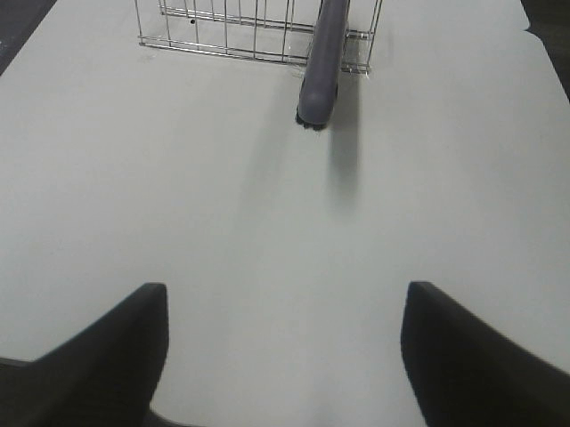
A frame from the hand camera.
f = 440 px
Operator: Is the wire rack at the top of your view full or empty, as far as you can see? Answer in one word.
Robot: Empty
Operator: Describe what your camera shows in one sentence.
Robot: A white tabletop with a wire rack at its far edge, a dark grey elongated object with a rounded end and dark bristle-like bits beneath it, and two dark gripper fingers at the bottom of the view.
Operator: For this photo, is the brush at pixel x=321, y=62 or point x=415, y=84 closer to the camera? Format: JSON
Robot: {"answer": "brush at pixel x=321, y=62"}
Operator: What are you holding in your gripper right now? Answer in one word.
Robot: Nothing
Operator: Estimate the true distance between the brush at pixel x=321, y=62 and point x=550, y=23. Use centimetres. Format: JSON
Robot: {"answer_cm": 51.8}
